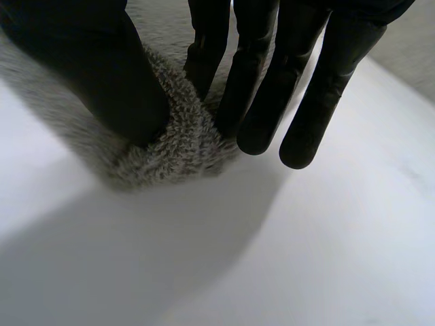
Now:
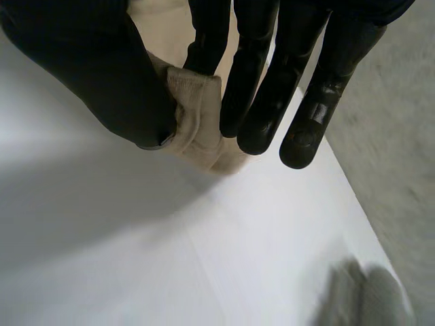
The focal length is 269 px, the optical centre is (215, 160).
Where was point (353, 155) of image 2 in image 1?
[383, 43]
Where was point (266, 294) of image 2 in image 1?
[347, 182]
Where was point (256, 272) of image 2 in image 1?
[323, 161]
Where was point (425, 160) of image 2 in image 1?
out of view
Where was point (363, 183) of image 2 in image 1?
[409, 66]
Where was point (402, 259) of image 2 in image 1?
out of view
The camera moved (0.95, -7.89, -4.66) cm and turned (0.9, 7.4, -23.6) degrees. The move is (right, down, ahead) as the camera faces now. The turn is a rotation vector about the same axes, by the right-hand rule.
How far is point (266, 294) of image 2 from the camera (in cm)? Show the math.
Same point in image 1: (347, 182)
Lens distortion: small
With the camera's turn undone = (347, 182) rotated by (-0.9, -7.4, 23.6) degrees = (288, 227)
Disparity in y = 227 - 294 = -67 px
Pixels from centre = 227 - 160 = 67 px
Depth = (focal length * move down - pixels from centre * move ahead) / disparity = (269 * (-7.89) - 67 * (-4.66)) / (-67) = (-2122.41 - (-312.22)) / (-67) = -1810.19 / (-67) = 27.0 cm
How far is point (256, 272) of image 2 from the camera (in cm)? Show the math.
Same point in image 1: (323, 161)
Lens distortion: small
With the camera's turn undone = (323, 161) rotated by (-0.9, -7.4, 23.6) degrees = (276, 200)
Disparity in y = 200 - 272 = -72 px
Pixels from centre = 200 - 160 = 40 px
Depth = (focal length * move down - pixels from centre * move ahead) / disparity = (269 * (-7.89) - 40 * (-4.66)) / (-72) = (-2122.41 - (-186.4)) / (-72) = -1936.01 / (-72) = 26.9 cm
